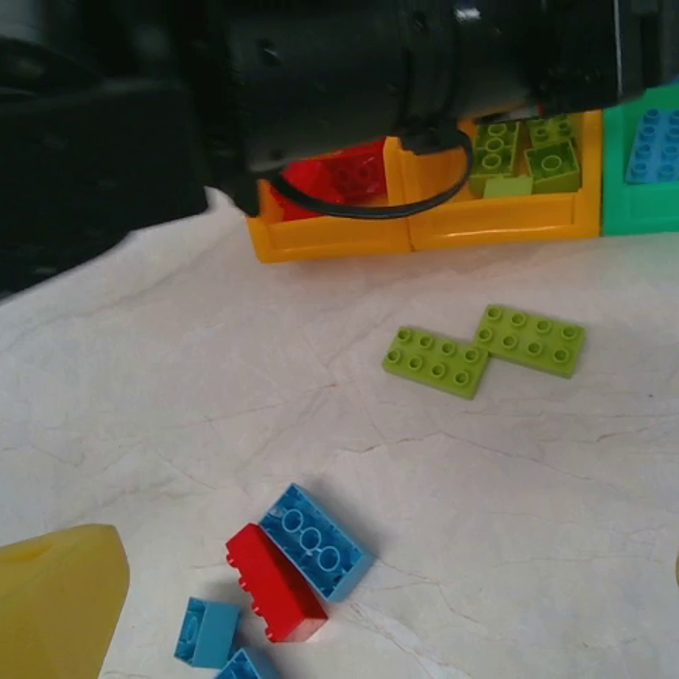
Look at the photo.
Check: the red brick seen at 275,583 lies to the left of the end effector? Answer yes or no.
Yes.

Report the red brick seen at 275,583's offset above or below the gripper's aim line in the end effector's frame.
Down 0.175 m.

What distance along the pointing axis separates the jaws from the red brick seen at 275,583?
About 0.141 m.

